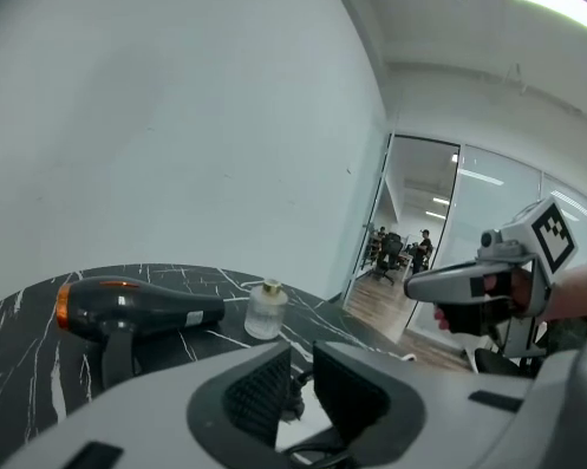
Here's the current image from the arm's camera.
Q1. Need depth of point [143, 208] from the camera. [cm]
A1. 41.0

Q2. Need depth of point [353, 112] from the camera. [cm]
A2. 118.8

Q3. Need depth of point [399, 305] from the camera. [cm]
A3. 251.5

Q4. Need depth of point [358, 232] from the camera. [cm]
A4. 193.6

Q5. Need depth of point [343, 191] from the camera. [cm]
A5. 136.5

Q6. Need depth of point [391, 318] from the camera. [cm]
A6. 204.5

